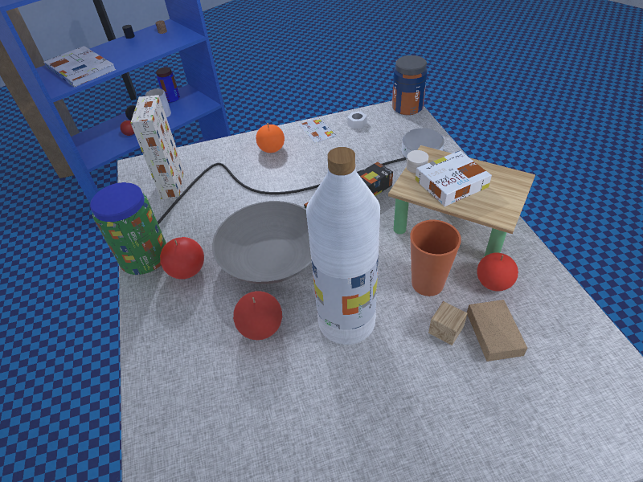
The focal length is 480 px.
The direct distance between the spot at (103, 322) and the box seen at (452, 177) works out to 142.3 cm.
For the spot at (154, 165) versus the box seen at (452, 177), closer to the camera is the box seen at (452, 177).
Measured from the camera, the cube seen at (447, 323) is 68.2 cm away.
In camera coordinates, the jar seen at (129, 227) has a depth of 74.5 cm.
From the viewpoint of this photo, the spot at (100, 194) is 76.0 cm away.
